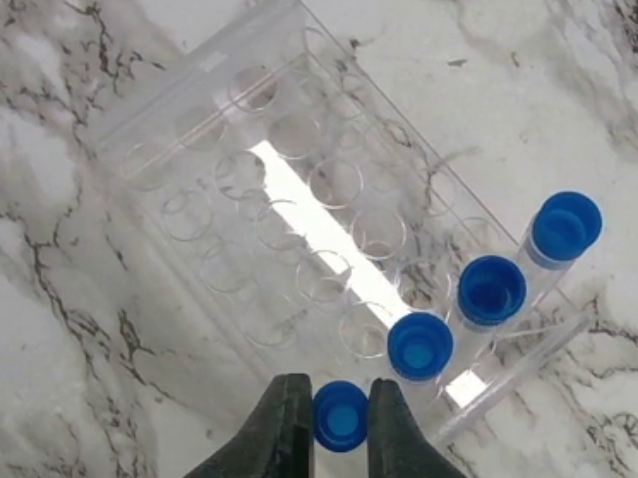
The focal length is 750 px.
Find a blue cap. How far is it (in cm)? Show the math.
Position in the image: (417, 340)
Opposite edges: (421, 312), (421, 379)
Apparent span = 379 - 312 = 67 px
True span ≈ 1.3 cm
Depth = focal length × true span / apparent span = 750 × 1.3 / 67 = 14.6 cm
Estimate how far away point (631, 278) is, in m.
0.237
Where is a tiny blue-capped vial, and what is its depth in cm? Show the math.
Position in the image: (342, 403)
Opposite edges: (340, 381), (340, 451)
Apparent span = 451 - 381 = 70 px
True span ≈ 1.3 cm
Depth = focal length × true span / apparent span = 750 × 1.3 / 70 = 13.9 cm
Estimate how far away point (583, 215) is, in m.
0.149
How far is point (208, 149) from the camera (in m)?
0.245
